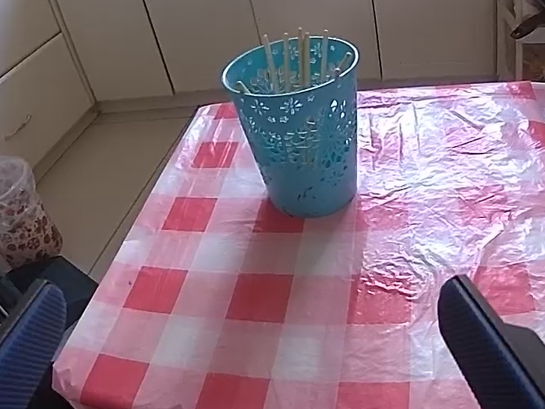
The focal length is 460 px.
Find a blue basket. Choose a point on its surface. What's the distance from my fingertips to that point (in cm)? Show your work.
Where the fingertips would meet: pixel (256, 283), depth ≈ 12.9 cm
Blue basket: pixel (299, 135), depth ≈ 41.6 cm
Ahead = object depth − fingertip depth = 41.6 − 12.9 = 28.7 cm
Right of the fingertips ≈ 4.1 cm
Down from the fingertips ≈ -5.5 cm
Straight-line distance = √(ahead² + right² + down²) = √(28.7² + 4.1² + (-5.5)²) = 29.5 cm
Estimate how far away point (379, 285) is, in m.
0.390
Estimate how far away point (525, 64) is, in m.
0.992
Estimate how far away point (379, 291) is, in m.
0.383
